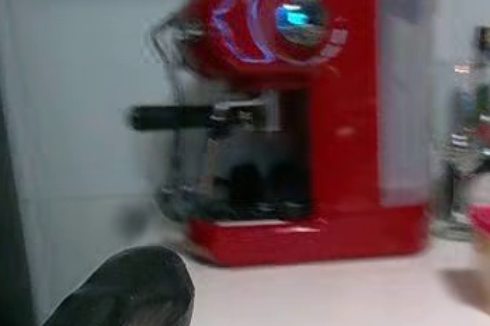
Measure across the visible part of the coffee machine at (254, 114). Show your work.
True size ≈ 31.5 cm
Endpoints: (131, 112), (427, 118)
Size in the image = √((427 - 131)² + (118 - 112)²) = 296 px
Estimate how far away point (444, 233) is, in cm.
64.5
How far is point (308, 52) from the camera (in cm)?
52.7
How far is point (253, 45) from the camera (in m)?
0.521
